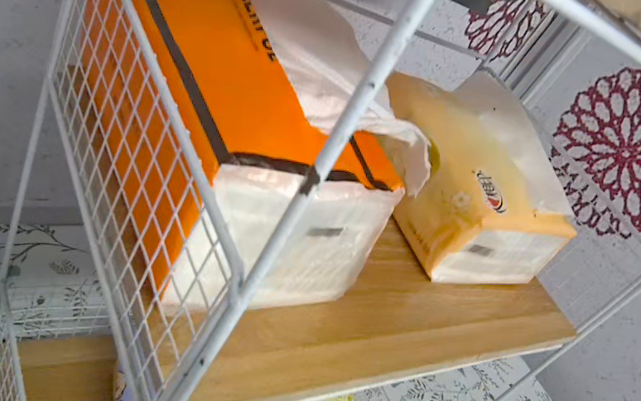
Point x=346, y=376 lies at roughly 236 mm from the camera.
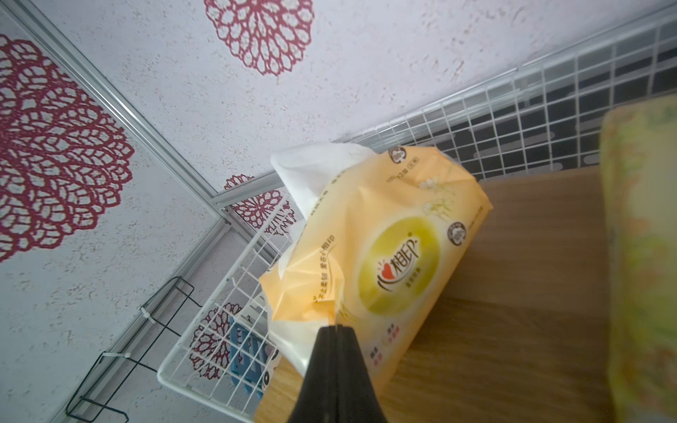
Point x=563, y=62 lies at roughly 246 mm from the camera.
